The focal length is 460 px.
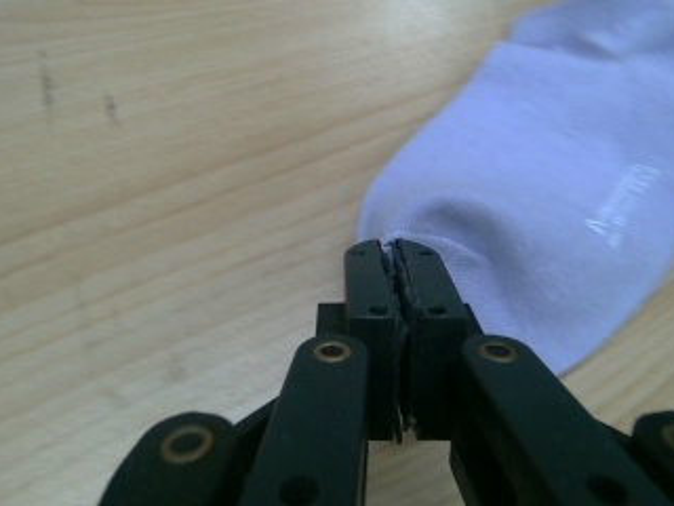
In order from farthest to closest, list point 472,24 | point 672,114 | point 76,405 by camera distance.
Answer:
point 472,24 → point 672,114 → point 76,405

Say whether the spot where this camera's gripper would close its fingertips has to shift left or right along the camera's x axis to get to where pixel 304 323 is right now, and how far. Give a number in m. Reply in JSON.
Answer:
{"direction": "left", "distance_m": 0.020}

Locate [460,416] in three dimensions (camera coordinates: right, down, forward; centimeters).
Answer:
(2.0, 2.7, 7.4)

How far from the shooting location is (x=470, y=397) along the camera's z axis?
6.8cm

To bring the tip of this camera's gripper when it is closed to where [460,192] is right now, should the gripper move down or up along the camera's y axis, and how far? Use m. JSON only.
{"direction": "up", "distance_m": 0.024}

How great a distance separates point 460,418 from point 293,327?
6.6 centimetres

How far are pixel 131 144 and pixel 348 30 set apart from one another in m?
0.096

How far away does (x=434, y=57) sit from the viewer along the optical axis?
18.0 cm

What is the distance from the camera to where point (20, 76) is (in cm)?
17.2

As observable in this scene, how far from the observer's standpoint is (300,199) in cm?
15.0

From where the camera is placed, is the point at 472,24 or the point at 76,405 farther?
the point at 472,24

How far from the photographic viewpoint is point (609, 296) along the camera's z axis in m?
0.117

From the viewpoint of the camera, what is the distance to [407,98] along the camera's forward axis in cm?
17.0

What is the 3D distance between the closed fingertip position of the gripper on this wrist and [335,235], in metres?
0.035

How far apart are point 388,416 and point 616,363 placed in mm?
83

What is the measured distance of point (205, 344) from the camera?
129mm

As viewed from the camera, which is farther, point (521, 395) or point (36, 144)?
point (36, 144)

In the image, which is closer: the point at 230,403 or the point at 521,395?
the point at 521,395

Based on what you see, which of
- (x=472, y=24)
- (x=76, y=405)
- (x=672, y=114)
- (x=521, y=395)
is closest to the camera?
(x=521, y=395)

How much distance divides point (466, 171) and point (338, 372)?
0.093 metres

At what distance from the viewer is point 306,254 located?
0.141 m

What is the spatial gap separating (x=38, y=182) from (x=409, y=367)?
0.139 metres

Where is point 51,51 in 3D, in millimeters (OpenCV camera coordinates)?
(-111, -78, 177)

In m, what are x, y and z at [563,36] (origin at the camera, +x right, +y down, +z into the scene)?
(0.089, -0.084, 0.177)

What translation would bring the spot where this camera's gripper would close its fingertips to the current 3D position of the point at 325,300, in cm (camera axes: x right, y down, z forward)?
(-1.4, 0.6, 2.2)

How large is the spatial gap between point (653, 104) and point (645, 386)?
0.100 meters

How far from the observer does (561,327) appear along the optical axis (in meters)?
0.111
